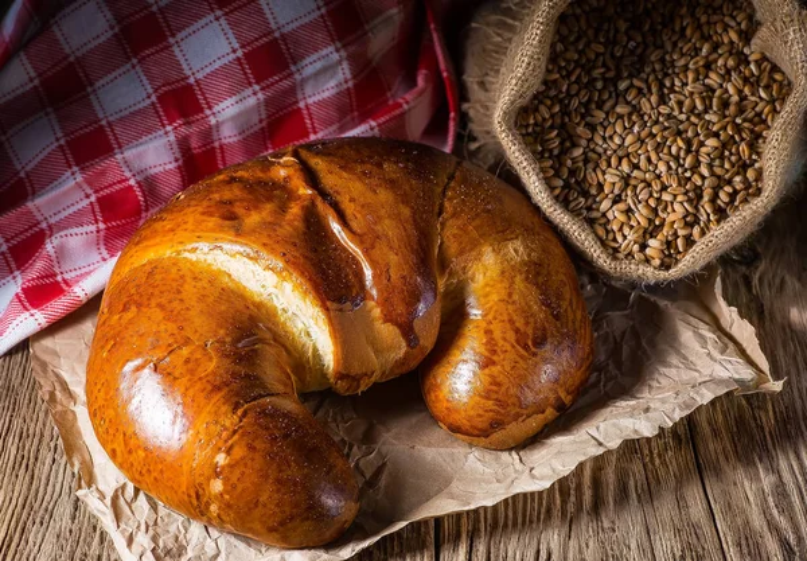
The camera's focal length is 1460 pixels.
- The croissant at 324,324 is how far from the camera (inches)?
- 17.6 inches
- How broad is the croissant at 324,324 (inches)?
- 6.1 inches
